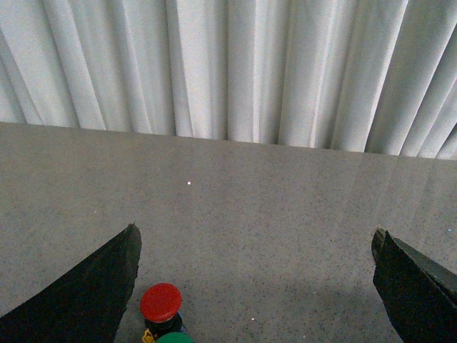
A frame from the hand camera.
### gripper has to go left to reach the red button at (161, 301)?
Yes

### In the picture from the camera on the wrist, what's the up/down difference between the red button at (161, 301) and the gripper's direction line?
16.1 cm down

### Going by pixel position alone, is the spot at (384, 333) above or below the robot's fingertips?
Below

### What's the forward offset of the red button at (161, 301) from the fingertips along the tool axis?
9.0 cm

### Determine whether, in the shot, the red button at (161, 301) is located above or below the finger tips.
Below

